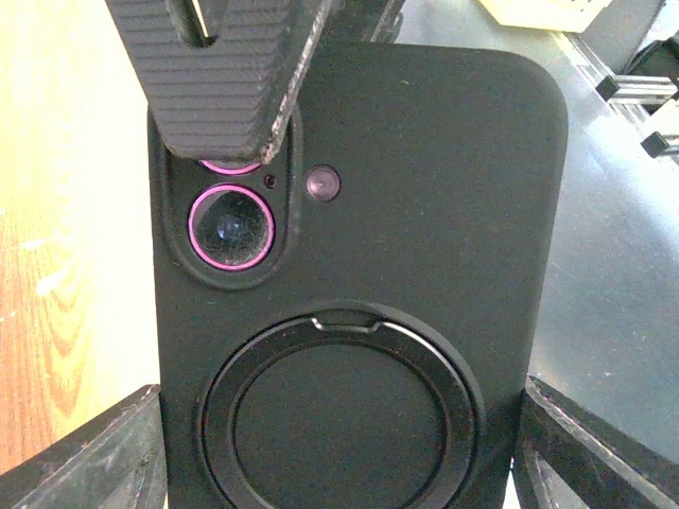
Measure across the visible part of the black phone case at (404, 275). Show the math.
True size ≈ 7.2 cm
Endpoints: (155, 275), (542, 275)
Apparent size = 542 − 155 = 387 px
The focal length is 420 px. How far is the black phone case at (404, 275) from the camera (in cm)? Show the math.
Depth = focal length × true size / apparent size = 420 × 7.2 / 387 = 7.8 cm
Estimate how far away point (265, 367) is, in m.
0.08
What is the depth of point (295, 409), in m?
0.08
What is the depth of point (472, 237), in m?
0.07
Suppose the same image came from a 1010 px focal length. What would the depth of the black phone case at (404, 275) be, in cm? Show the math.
Depth = focal length × true size / apparent size = 1010 × 7.2 / 387 = 18.8 cm
